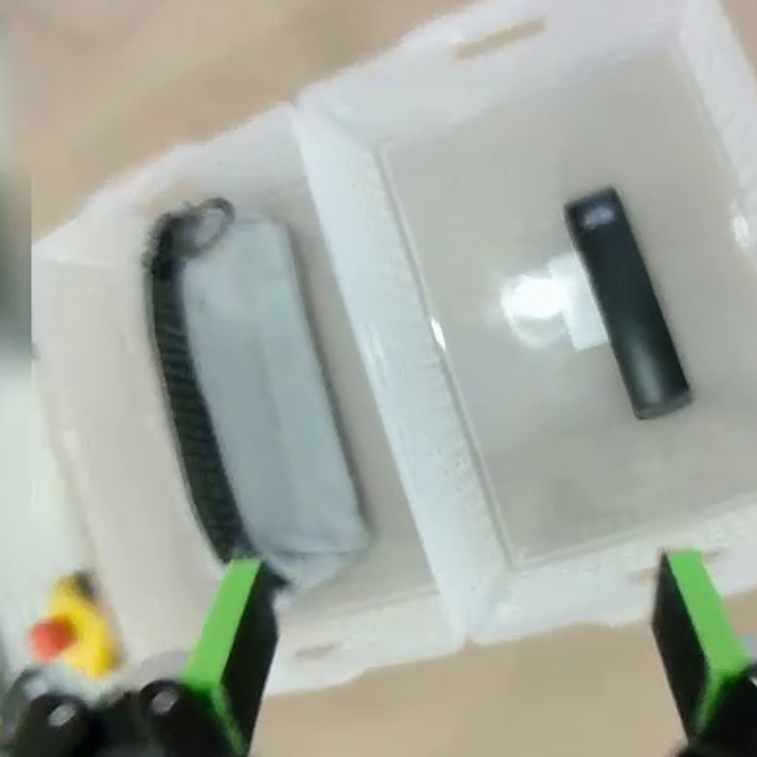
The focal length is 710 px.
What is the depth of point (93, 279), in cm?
43.8
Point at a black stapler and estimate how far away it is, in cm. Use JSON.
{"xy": [628, 301], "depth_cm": 33.9}
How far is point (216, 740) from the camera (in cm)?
8.5
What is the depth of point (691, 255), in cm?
36.8
